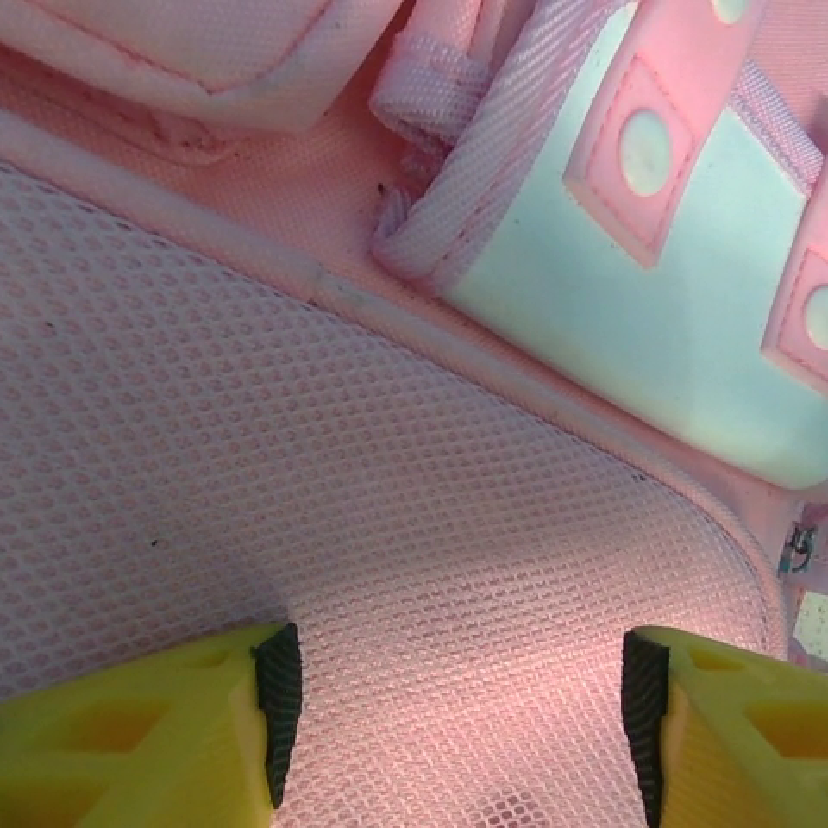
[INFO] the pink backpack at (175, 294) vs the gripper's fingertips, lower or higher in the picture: higher
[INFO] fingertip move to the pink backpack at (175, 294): left 3.5 cm, up 4.9 cm and forward 1.1 cm
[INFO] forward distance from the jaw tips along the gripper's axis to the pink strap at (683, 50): 5.8 cm
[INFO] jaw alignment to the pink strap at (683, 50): right 3.7 cm and up 7.6 cm
